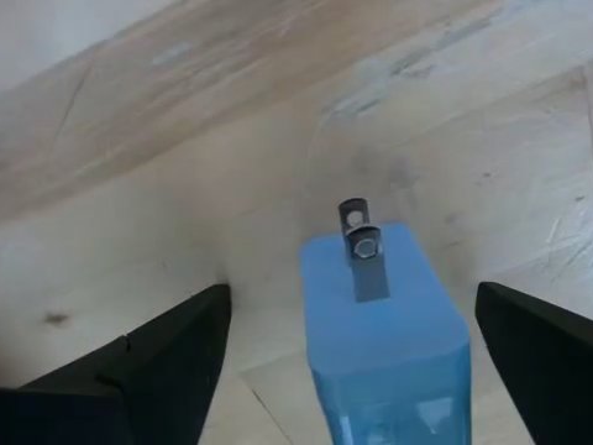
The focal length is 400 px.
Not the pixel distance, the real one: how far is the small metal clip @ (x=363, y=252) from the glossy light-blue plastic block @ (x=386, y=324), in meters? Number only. 0.017
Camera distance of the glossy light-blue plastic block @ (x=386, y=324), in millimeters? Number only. 79
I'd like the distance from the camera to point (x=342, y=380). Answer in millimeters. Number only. 72
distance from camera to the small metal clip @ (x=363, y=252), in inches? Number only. 3.5
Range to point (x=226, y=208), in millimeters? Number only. 109
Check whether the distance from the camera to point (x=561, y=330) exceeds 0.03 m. yes
